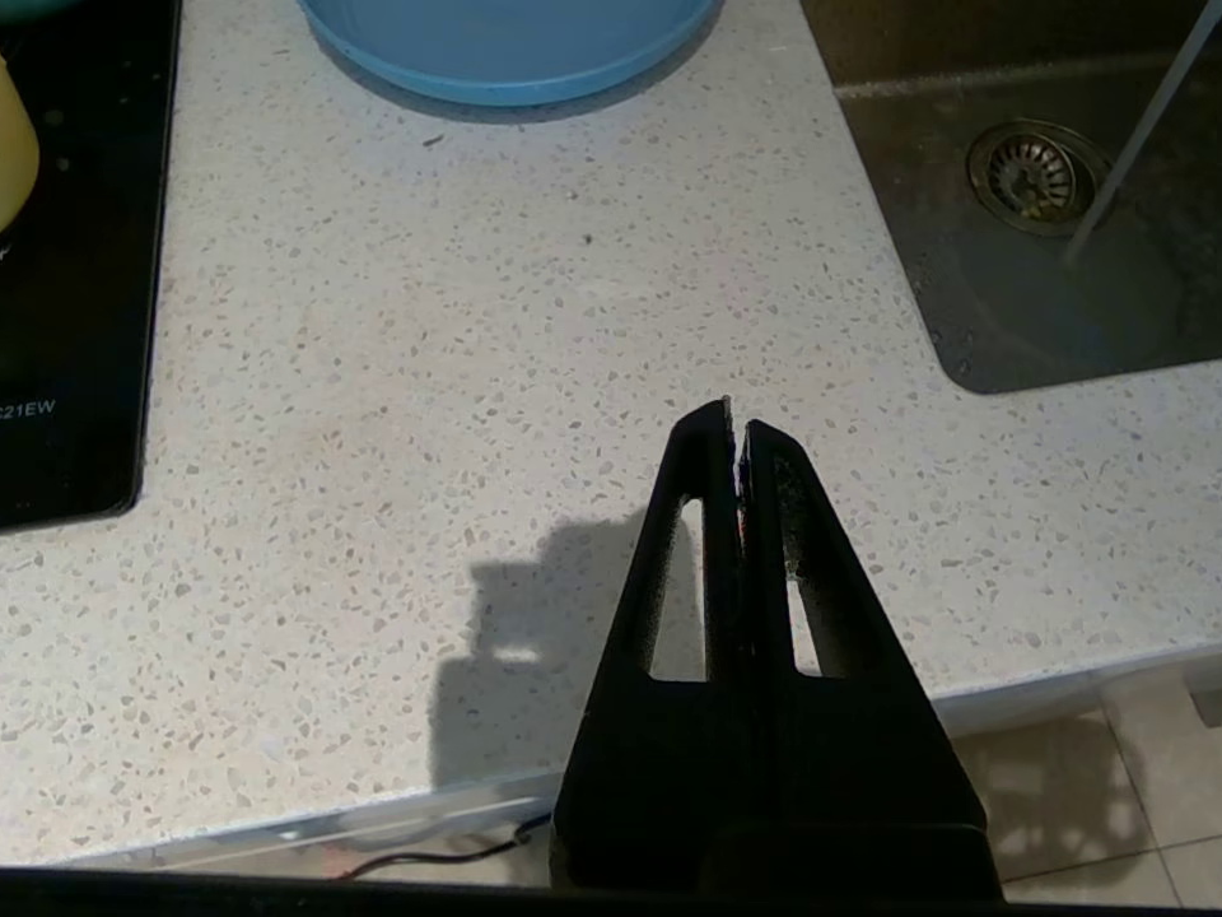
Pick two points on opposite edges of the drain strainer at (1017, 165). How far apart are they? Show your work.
Actual span ~ 9.6 cm
Edges: (974, 144), (1091, 203)
Apparent span = sqrt((1091 - 974)**2 + (203 - 144)**2) = 131 px
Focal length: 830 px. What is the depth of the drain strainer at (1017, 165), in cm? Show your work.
Distance = focal length * actual span / apparent span = 830 * 9.6 / 131 = 60.8 cm
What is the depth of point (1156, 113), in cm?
62.7
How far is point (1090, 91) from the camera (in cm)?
65.4
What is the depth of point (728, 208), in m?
0.328
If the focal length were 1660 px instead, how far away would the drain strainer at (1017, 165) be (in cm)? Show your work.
Distance = focal length * actual span / apparent span = 1660 * 9.6 / 131 = 121.6 cm
